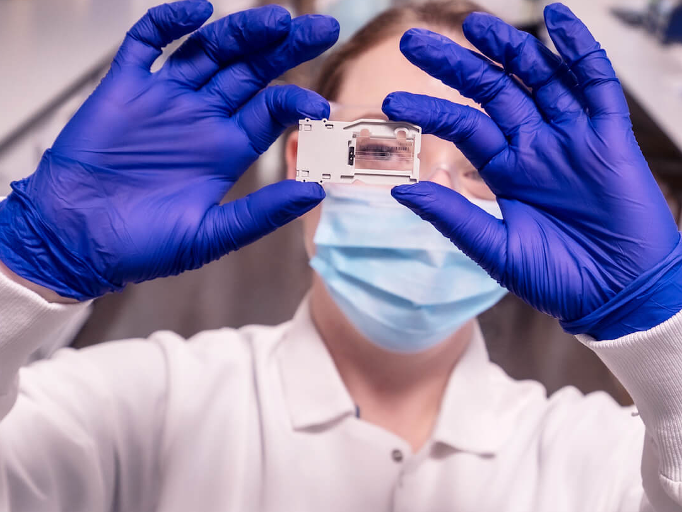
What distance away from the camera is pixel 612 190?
718 millimetres

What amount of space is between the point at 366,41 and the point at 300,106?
0.95 feet

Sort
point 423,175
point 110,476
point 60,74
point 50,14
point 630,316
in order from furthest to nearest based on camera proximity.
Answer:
point 50,14 → point 60,74 → point 110,476 → point 423,175 → point 630,316

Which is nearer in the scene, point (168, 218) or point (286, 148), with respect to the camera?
point (168, 218)

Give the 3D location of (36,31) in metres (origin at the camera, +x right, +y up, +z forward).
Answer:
(-0.99, 0.73, 3.16)

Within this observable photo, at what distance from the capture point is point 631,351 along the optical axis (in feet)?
2.26

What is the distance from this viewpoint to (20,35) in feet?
10.1

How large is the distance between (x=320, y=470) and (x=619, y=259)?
42cm

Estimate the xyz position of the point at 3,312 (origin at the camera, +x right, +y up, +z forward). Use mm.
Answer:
(-247, -42, 716)

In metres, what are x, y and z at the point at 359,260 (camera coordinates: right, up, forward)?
(0.02, 0.00, 0.92)

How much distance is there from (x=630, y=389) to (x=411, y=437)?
350 millimetres

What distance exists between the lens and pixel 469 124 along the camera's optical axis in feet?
2.47

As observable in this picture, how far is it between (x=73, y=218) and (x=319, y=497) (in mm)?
408

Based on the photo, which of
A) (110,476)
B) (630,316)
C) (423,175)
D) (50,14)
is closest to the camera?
(630,316)

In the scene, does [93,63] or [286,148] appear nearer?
[286,148]

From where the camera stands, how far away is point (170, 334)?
109 cm

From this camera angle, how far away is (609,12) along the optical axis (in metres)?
4.85

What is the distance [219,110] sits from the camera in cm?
79

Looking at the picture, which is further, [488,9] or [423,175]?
[488,9]

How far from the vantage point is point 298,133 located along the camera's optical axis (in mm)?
853

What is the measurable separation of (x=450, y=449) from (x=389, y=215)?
0.85 ft

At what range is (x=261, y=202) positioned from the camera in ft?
2.44

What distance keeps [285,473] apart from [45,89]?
1767 millimetres
